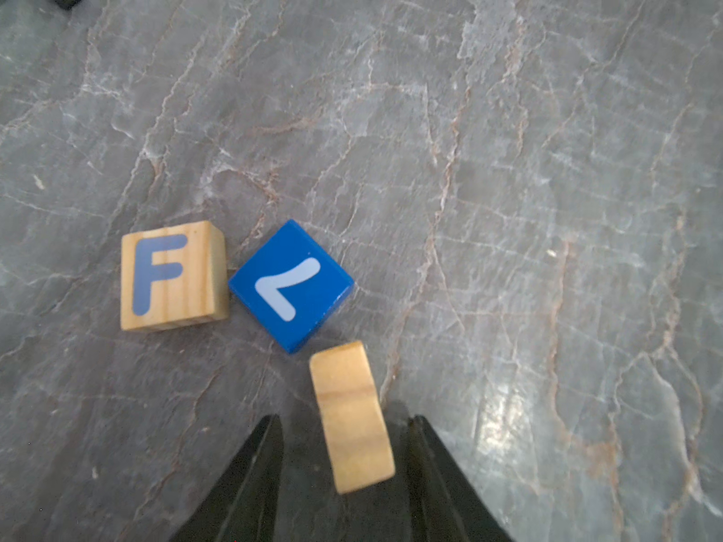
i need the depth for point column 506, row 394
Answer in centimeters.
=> Roughly 10.6 cm.
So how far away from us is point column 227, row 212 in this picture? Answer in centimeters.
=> It's about 11.4 cm away.
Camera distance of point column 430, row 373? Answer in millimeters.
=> Maybe 105 mm.
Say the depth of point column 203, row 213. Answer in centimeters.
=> It's about 11.3 cm away.
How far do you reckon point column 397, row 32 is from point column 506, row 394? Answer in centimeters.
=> I'd say 14.7 cm.
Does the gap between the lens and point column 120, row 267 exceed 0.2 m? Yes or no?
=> No
